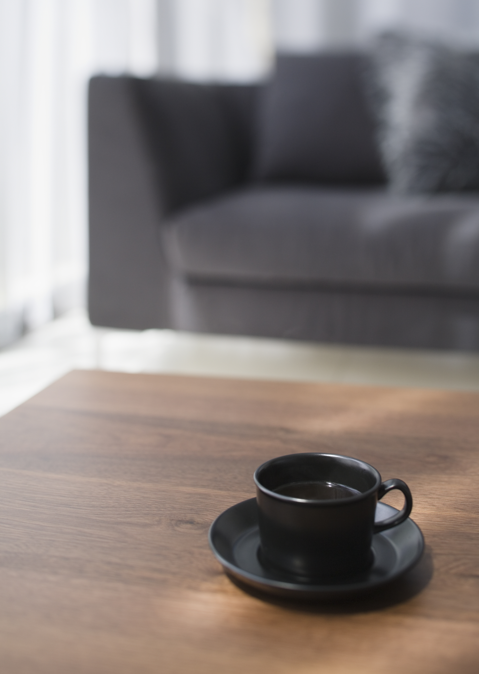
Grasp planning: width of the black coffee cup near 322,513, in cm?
8.8cm
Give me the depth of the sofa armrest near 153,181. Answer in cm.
226.2cm
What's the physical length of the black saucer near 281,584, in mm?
147mm
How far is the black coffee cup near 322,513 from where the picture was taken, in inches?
29.5in
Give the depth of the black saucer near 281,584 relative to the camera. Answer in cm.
73.5cm
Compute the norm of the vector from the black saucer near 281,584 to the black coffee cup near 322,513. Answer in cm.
5.5cm
